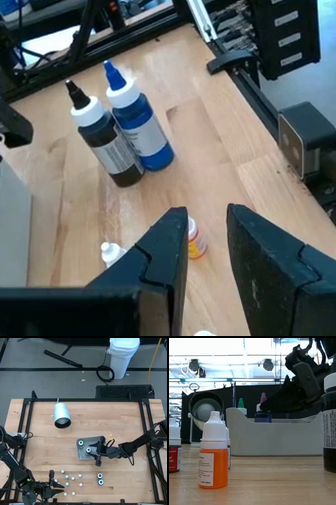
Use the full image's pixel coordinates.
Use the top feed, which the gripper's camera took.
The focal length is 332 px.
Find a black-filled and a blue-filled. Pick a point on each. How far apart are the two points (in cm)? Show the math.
Black-filled: pixel (105, 143), depth ~ 30.1 cm
Blue-filled: pixel (140, 127), depth ~ 30.9 cm
Gap across the image ~ 3.4 cm
Depth gap = 30.9 - 30.1 = 0.8 cm
Distance = sqrt(gap across the image**2 + depth gap**2) = sqrt(3.4**2 + 0.8**2) = 3.5 cm
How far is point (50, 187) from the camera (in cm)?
38.9
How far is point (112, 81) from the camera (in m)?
0.291
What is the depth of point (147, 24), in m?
0.638
